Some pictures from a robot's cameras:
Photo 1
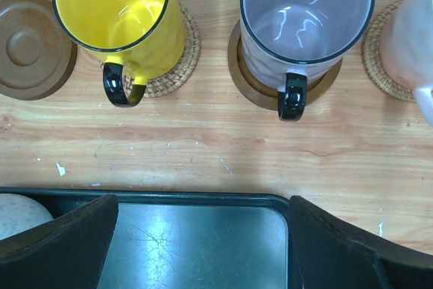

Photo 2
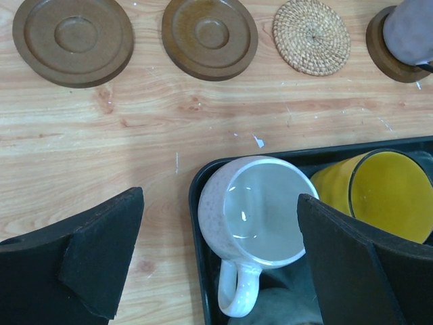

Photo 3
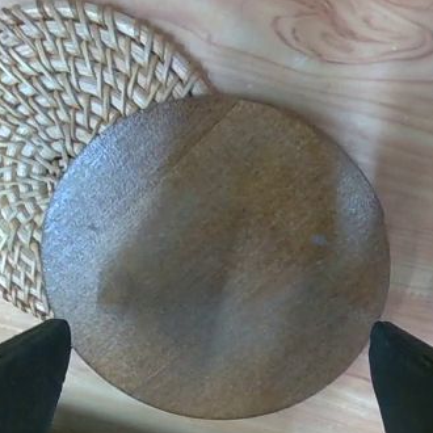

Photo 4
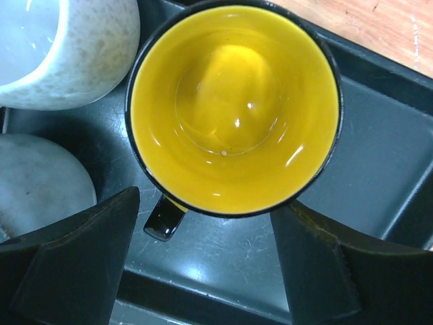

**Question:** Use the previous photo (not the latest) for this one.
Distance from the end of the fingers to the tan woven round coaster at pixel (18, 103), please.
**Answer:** 9.8 centimetres

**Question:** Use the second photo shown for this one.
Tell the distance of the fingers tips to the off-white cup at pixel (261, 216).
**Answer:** 13.1 centimetres

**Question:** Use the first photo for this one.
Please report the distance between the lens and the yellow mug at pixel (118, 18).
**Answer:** 28.2 centimetres

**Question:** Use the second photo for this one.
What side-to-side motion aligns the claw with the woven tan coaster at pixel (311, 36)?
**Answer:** right by 10.9 centimetres

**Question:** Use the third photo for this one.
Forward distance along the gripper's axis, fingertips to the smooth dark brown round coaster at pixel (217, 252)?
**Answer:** 2.2 centimetres

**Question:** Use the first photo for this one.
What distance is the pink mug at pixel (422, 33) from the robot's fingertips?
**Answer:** 19.6 centimetres

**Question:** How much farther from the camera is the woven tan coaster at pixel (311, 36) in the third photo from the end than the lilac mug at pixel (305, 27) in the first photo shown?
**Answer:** 6.9 centimetres

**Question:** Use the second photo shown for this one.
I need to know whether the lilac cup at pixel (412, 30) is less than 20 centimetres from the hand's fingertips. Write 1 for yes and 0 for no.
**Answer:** 0

